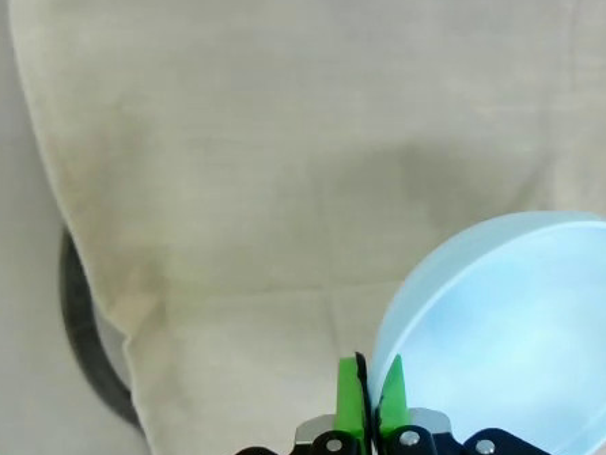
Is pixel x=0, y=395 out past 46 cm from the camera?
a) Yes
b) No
b)
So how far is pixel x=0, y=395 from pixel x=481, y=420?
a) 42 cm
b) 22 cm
b)
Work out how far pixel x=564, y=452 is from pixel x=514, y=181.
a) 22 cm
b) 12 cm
b)
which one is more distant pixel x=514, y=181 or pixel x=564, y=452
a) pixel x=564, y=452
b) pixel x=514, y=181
b)
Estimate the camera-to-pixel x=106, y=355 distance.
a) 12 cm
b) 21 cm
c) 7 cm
b)
